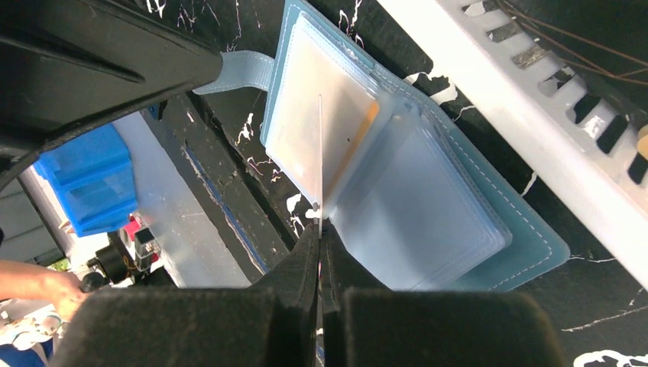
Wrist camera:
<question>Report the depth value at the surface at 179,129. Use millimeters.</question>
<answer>roughly 346mm</answer>
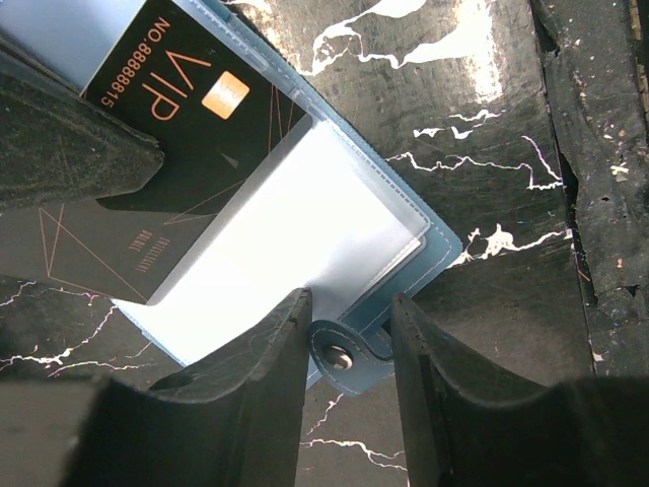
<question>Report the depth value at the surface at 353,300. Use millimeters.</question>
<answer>roughly 149mm</answer>
